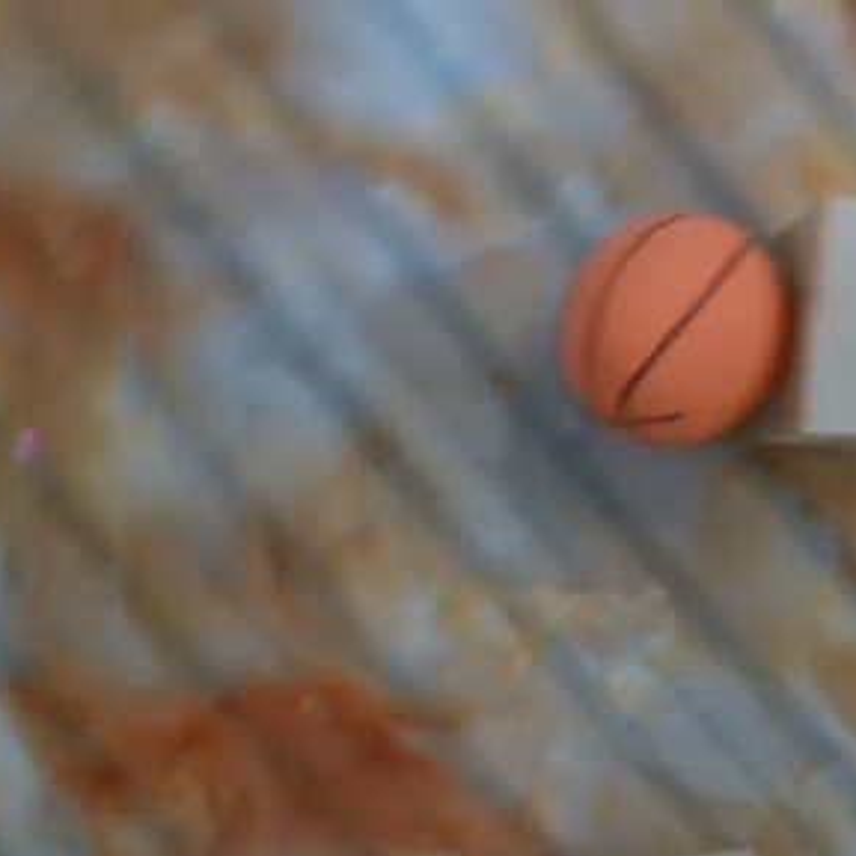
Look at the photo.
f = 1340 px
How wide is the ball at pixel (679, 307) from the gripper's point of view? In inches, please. Looks like 2.3 inches.
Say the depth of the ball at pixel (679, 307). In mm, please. About 333 millimetres from the camera.
